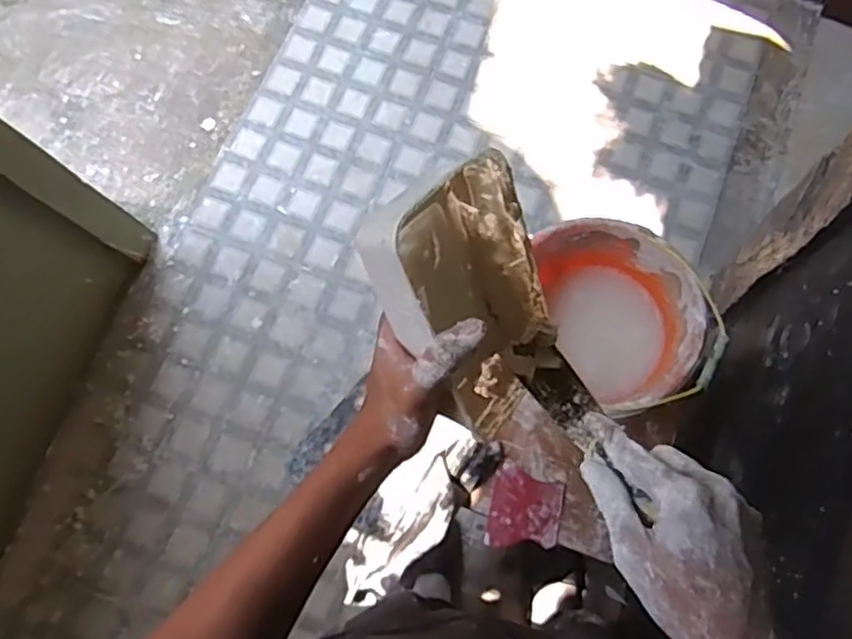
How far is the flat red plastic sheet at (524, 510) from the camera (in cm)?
102.8
